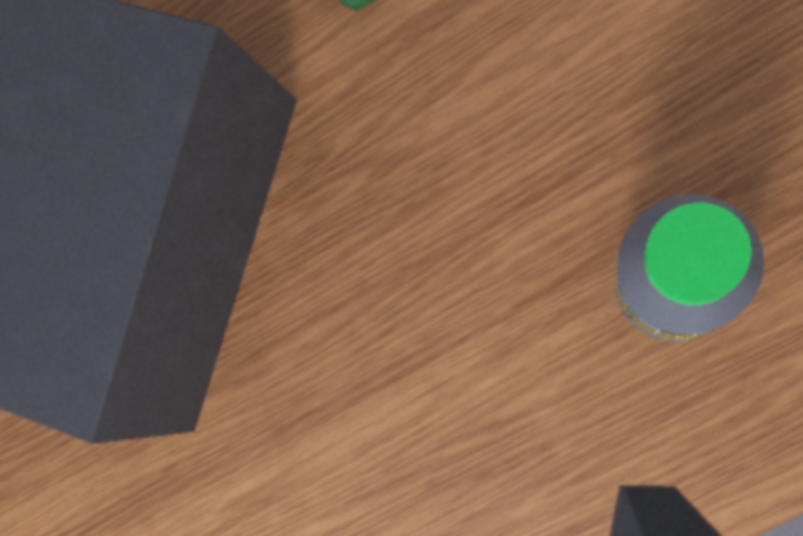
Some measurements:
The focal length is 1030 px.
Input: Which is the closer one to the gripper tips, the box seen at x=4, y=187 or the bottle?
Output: The bottle.
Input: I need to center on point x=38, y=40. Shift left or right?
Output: Left.
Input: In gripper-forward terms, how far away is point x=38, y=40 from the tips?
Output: ~30.7cm.
